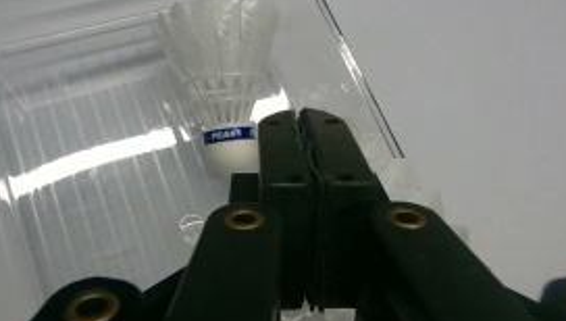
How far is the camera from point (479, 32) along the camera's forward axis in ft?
1.026

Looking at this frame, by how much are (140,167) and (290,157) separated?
151mm

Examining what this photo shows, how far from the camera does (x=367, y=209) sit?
0.088 metres

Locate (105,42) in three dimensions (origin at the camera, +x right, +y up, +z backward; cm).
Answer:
(-10.0, 6.6, -25.0)

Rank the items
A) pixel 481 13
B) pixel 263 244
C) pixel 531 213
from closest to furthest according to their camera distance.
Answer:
pixel 263 244
pixel 531 213
pixel 481 13

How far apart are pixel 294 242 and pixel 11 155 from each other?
189mm

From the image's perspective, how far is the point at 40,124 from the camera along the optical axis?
0.226 m

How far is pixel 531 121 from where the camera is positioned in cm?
29.5

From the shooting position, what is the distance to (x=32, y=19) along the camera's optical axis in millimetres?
245

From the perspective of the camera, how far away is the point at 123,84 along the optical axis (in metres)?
0.243

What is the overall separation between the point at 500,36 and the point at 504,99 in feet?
0.160

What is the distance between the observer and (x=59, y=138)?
0.226 meters

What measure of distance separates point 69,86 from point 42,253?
8.8cm

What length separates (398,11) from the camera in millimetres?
303

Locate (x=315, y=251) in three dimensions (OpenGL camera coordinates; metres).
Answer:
(0.006, -0.018, -0.090)

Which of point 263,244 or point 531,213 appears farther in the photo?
point 531,213

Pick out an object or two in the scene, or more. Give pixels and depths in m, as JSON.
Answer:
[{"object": "white shuttlecock", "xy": [229, 155], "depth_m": 0.214}]

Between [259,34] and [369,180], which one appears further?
[259,34]
